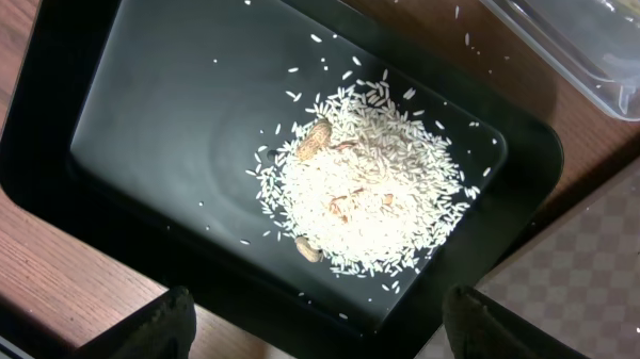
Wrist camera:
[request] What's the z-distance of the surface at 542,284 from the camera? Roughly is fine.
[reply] 23 centimetres
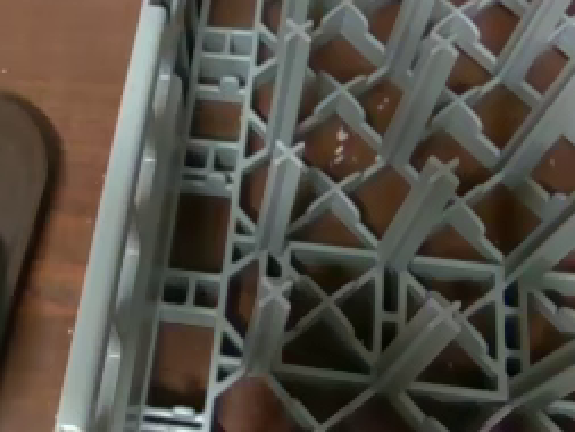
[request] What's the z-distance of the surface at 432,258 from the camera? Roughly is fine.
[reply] 33 centimetres
